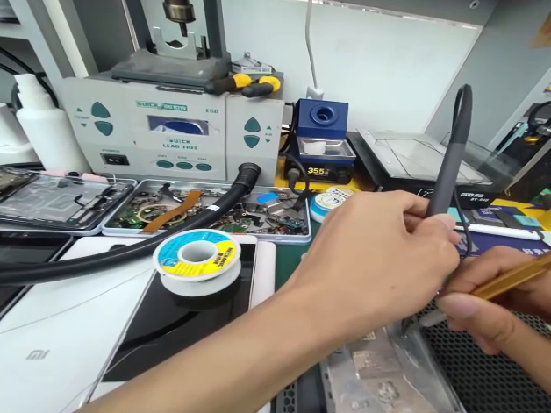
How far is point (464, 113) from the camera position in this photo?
178 millimetres

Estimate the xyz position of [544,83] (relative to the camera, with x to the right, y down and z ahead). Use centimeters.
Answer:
(30.9, -18.7, 28.2)

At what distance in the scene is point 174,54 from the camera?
0.280 m

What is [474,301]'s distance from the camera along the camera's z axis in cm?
13.0

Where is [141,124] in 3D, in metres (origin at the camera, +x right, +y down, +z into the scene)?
(-0.120, -0.101, 0.270)

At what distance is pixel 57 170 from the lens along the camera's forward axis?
0.312m

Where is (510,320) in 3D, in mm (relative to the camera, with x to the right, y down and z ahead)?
(110, 70, 121)

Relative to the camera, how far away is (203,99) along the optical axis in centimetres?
25.2

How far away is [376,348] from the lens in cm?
17.7

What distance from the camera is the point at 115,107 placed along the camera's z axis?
0.865ft

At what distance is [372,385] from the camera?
0.159 metres

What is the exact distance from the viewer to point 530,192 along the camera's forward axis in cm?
36.8

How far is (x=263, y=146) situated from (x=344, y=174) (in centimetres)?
12.1
